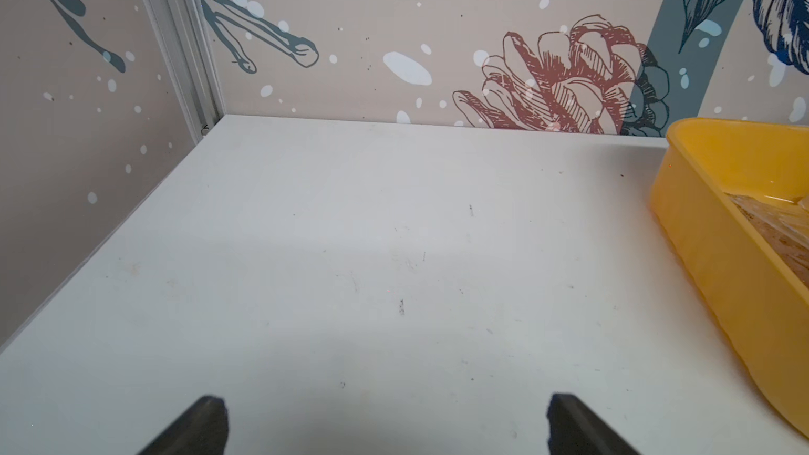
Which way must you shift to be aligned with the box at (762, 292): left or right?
Right.
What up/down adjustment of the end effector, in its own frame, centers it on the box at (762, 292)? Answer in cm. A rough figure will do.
Down 4 centimetres.
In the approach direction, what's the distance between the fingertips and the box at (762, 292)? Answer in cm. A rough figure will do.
9 centimetres.
